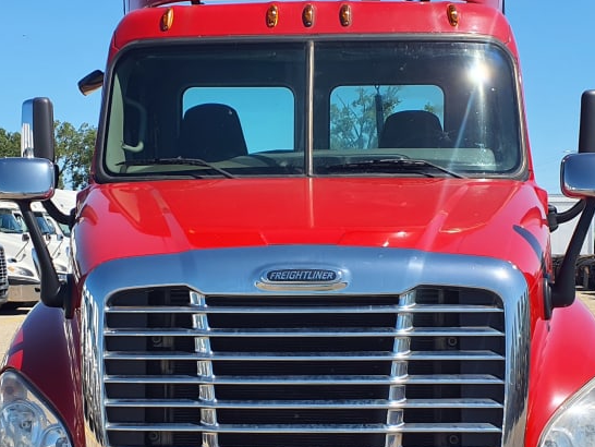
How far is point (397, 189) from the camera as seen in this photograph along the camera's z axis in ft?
13.3

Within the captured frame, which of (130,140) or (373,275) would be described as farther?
(130,140)

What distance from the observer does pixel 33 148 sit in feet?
16.2

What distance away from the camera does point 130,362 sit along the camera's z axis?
3.17 m

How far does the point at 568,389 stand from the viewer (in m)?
3.26

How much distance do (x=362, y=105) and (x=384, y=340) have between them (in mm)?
1719

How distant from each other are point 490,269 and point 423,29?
6.15 feet

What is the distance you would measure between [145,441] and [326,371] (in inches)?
23.6

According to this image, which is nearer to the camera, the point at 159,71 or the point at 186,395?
the point at 186,395

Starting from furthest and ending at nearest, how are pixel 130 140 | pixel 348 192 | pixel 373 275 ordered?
pixel 130 140 → pixel 348 192 → pixel 373 275

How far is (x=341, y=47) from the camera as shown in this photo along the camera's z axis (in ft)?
15.5

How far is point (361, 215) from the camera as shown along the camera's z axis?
3590 mm

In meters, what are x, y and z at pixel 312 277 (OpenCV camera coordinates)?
(0.04, 0.16, 3.13)

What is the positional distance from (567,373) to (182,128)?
216 centimetres

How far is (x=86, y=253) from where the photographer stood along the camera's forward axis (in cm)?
355

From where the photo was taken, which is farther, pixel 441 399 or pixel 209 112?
pixel 209 112

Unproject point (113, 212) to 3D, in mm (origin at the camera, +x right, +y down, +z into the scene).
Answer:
(-694, -42, 3938)

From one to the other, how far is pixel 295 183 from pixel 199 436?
1280 millimetres

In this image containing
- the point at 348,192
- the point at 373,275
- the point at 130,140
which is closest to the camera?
the point at 373,275

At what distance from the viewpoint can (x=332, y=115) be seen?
456 cm

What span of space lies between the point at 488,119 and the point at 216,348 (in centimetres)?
198

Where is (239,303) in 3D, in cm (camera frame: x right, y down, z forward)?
(-18, 24, 315)

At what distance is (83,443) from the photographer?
3176 millimetres
